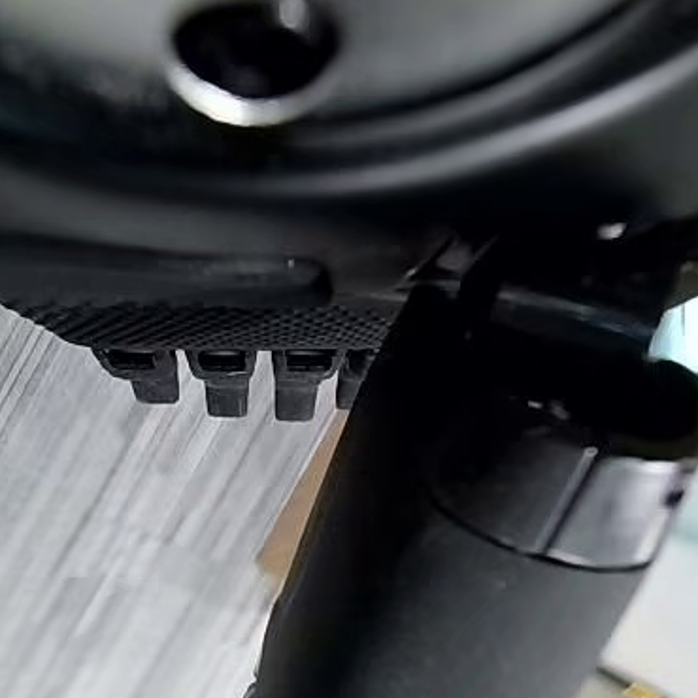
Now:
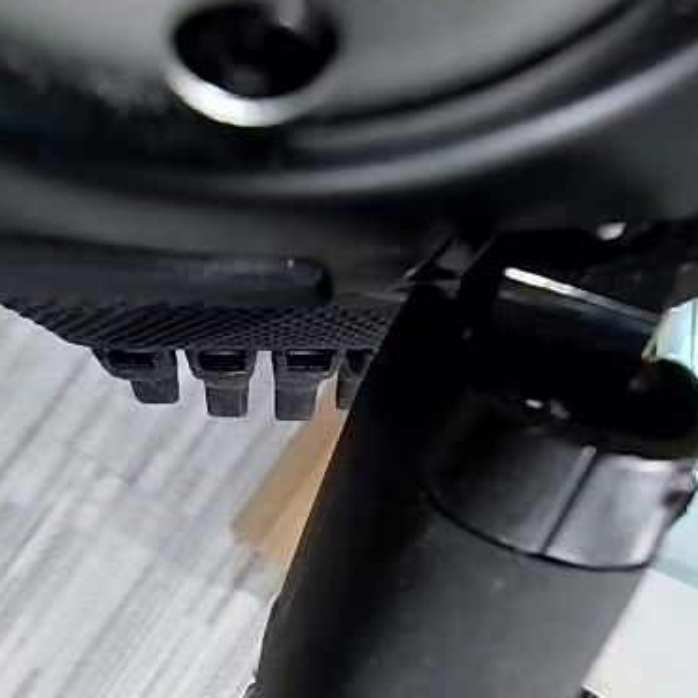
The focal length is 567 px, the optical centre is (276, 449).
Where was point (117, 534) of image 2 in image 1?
[160, 585]
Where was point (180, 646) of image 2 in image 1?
[219, 667]
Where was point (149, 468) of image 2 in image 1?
[183, 527]
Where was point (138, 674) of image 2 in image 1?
[185, 696]
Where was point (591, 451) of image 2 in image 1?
on the gripper
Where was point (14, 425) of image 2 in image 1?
[68, 514]
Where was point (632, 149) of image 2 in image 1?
on the gripper
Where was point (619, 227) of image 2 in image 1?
on the gripper
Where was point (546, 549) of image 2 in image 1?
on the gripper
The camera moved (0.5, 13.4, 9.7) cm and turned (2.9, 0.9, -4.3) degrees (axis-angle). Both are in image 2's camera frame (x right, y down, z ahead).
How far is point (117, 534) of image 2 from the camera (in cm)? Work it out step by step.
Same point in image 1: (160, 585)
Lens distortion: small
With the camera's turn undone = (160, 585) rotated by (-2.9, -0.9, 4.3) degrees = (138, 607)
Shift in y = 607 - 534 = 73 px
Pixels from centre = 607 - 449 = 158 px
Depth = (focal length * move down - pixels from centre * move ahead) / shift = (567 * 13.4 - 158 * 9.7) / 73 = (7597.8 - 1532.6) / 73 = 6065.2 / 73 = 83.1 cm
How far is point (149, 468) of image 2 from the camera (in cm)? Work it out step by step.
Same point in image 1: (183, 527)
Lens distortion: small
With the camera's turn undone = (183, 527) rotated by (-2.9, -0.9, 4.3) degrees = (166, 549)
Shift in y = 549 - 468 = 81 px
Pixels from centre = 549 - 449 = 100 px
Depth = (focal length * move down - pixels from centre * move ahead) / shift = (567 * 13.4 - 100 * 9.7) / 81 = (7597.8 - 970) / 81 = 6627.8 / 81 = 81.8 cm
